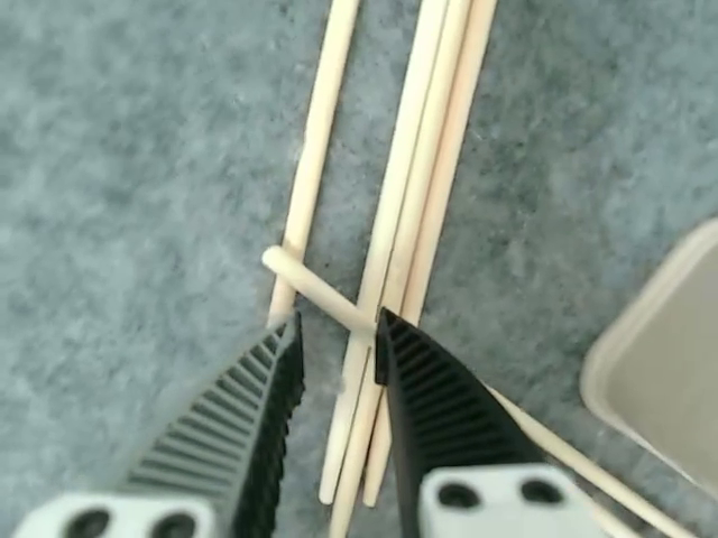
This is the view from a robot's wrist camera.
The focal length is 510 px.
range to the surface at (75, 296): 11.7 cm
the surface at (640, 415) to the surface at (270, 164) straight line: 12.0 cm
depth at the surface at (218, 348): 12.7 cm
distance from camera to the surface at (640, 415): 14.1 cm
estimated depth of the surface at (163, 428): 9.0 cm
distance from camera to the surface at (507, 89): 12.6 cm
